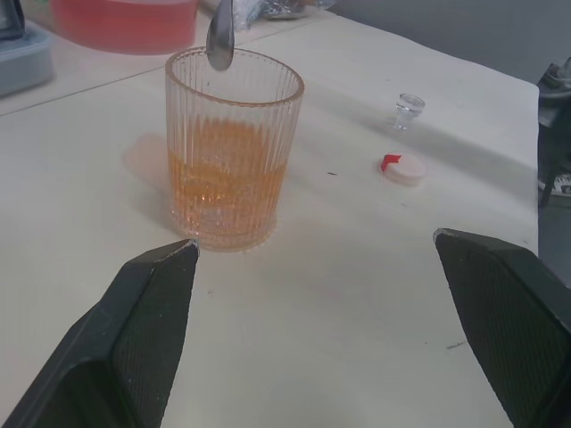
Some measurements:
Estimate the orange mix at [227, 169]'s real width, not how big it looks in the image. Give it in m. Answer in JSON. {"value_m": 0.062}
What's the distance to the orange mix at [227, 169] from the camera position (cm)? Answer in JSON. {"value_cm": 17.7}
